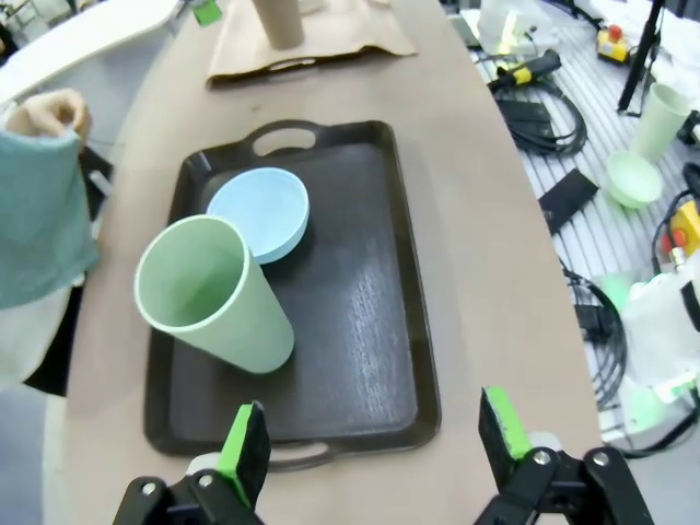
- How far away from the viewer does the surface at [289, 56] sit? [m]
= 0.619
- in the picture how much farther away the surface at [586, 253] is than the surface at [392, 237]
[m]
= 0.118
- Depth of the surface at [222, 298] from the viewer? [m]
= 0.345
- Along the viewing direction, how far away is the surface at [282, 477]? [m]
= 0.328
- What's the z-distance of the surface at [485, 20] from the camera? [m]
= 0.804
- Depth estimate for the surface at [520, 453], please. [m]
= 0.092
